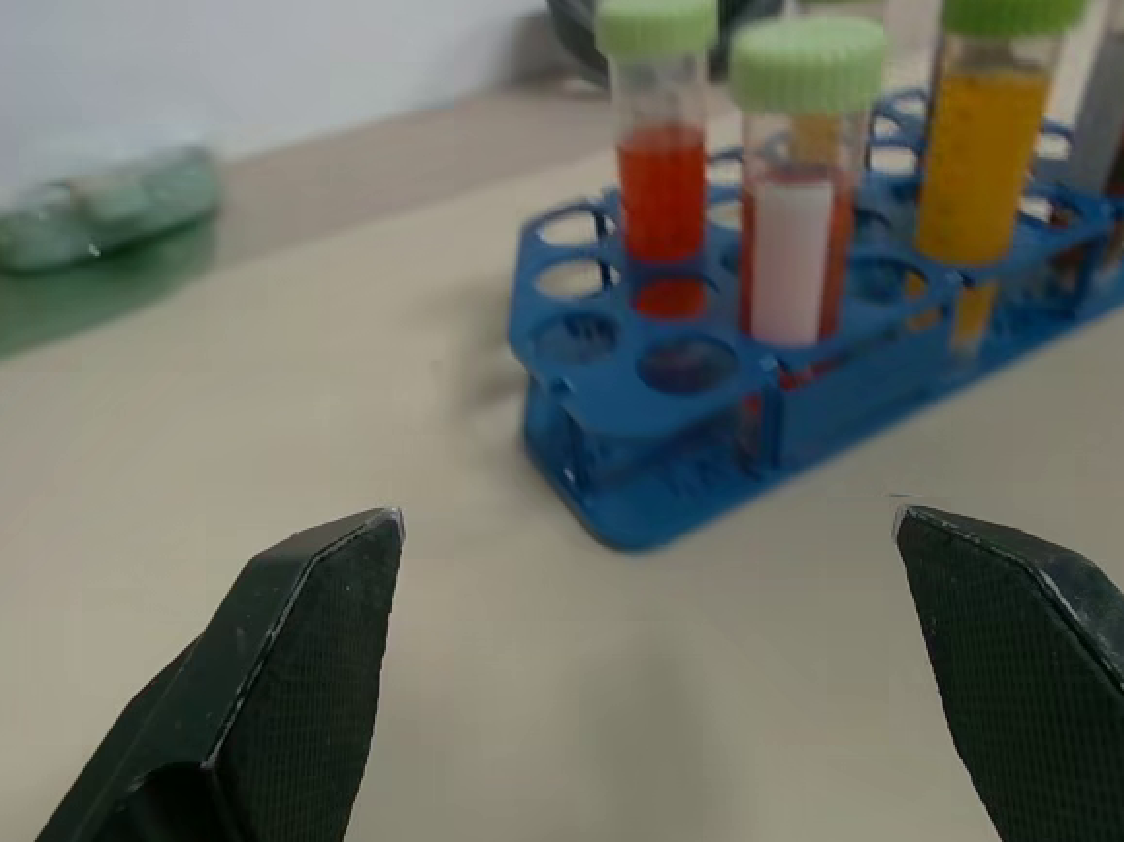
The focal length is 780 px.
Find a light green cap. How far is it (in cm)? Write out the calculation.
Pixel: (793, 66)
Opposite edges: (730, 65), (884, 65)
Span in pixels = 884 - 730 = 154 px
Physical span ≈ 3.4 cm
Depth = focal length · physical span / span in pixels = 780 · 3.4 / 154 = 17.2 cm
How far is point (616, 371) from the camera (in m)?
0.216
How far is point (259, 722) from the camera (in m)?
0.062
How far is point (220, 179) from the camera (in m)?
0.541
